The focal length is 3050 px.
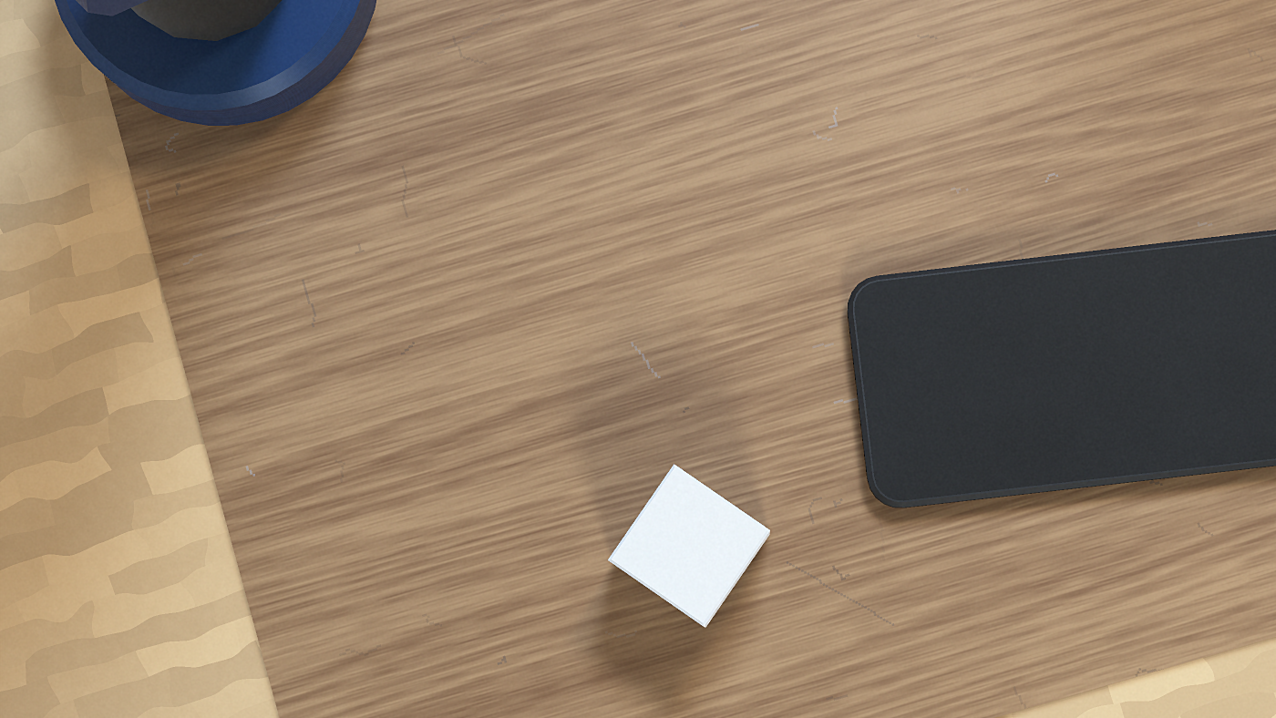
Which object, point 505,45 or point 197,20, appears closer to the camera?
point 197,20

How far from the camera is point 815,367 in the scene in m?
0.93

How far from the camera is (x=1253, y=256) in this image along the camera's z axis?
91.4 centimetres

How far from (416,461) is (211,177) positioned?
10.8 cm

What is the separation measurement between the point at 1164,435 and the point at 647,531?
15.9 cm

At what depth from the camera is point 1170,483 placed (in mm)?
917

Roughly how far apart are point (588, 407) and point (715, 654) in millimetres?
84

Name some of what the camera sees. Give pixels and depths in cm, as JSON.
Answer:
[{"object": "block", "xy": [689, 546], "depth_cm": 88.7}]

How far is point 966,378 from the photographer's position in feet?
3.00

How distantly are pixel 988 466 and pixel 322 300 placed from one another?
209 mm

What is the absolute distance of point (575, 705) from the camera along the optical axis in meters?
0.92

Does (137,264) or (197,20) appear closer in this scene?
(197,20)

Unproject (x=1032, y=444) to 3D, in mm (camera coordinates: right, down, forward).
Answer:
(118, 26, 912)

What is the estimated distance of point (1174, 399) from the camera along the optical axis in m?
0.91

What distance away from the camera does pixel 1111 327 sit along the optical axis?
0.91m

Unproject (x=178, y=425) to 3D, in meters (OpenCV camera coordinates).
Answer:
(-0.141, 0.021, 0.932)

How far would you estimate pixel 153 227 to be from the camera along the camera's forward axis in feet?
3.07
